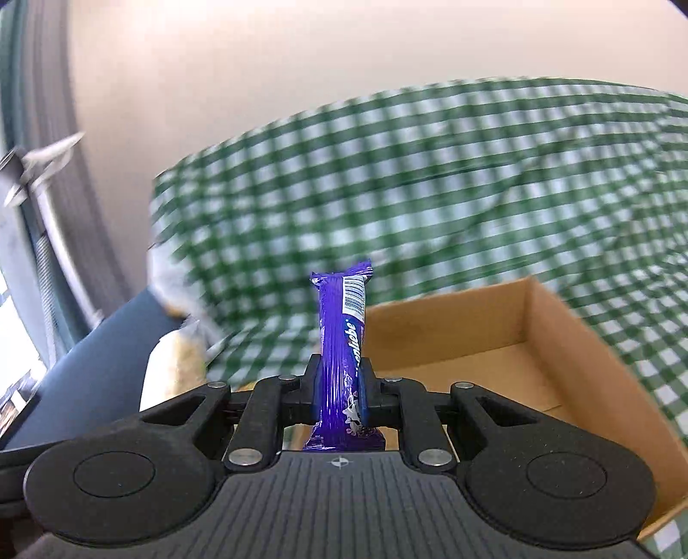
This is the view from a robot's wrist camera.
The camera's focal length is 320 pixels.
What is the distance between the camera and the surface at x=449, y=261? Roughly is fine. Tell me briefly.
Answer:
60 centimeters, roughly.
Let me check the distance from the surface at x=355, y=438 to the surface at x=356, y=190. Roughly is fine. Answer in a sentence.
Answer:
I get 56 centimeters.
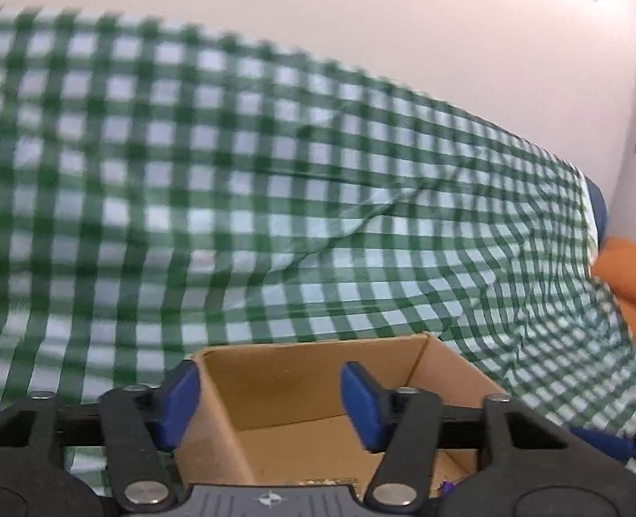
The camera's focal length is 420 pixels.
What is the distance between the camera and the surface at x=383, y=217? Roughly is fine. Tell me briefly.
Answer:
72 centimeters, roughly.
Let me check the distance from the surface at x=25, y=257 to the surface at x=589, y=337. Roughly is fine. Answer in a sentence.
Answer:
I get 122 centimeters.
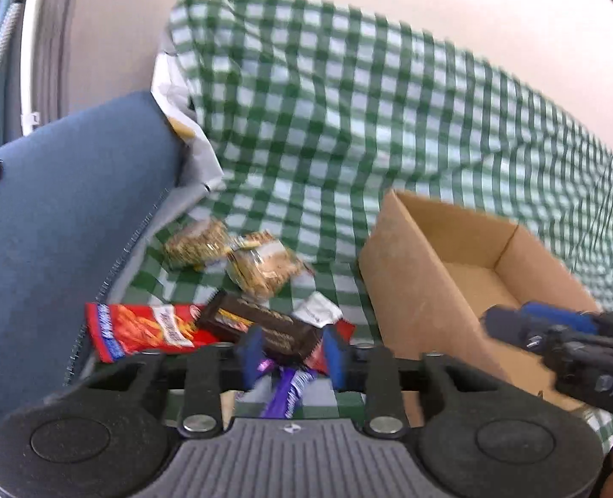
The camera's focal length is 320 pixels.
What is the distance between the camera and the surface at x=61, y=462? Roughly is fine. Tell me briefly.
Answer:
4 centimeters, roughly.
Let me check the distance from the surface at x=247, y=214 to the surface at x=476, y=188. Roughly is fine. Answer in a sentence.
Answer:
I get 55 centimeters.
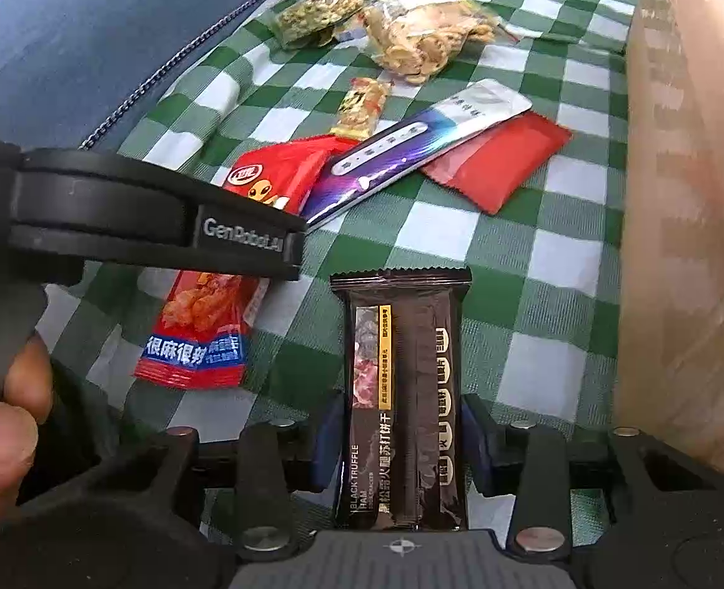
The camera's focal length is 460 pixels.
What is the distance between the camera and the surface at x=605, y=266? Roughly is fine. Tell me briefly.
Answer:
20 centimeters, roughly.
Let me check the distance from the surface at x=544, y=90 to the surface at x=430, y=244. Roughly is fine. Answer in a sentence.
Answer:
I get 16 centimeters.
